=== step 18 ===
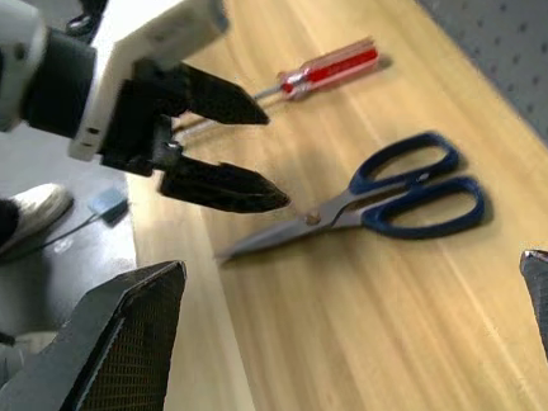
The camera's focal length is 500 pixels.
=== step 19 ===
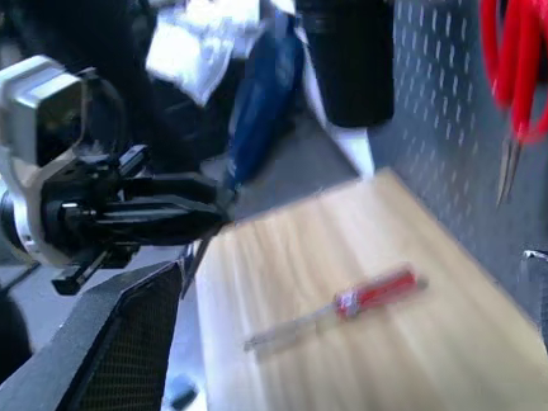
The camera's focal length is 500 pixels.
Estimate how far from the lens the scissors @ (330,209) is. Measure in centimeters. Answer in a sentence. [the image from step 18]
The camera is separated from the scissors @ (330,209) by 33.4 centimetres.
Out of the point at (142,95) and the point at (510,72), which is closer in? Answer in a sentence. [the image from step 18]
Depth-wise, of the point at (142,95) and the point at (510,72), the nearer is the point at (142,95).
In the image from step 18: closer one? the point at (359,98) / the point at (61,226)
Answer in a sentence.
Comparing the point at (359,98) with the point at (61,226), the nearer to the camera is the point at (359,98).
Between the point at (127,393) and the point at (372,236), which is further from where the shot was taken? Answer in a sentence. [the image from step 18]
Of the point at (372,236) and the point at (127,393), the one sitting further away is the point at (372,236).
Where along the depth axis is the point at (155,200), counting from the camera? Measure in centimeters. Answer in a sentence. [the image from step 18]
The scene depth at the point at (155,200) is 39.1 centimetres.
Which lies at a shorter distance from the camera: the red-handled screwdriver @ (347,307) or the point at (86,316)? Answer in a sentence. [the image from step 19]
The red-handled screwdriver @ (347,307) and the point at (86,316) differ in depth, and the closer of them is the point at (86,316).
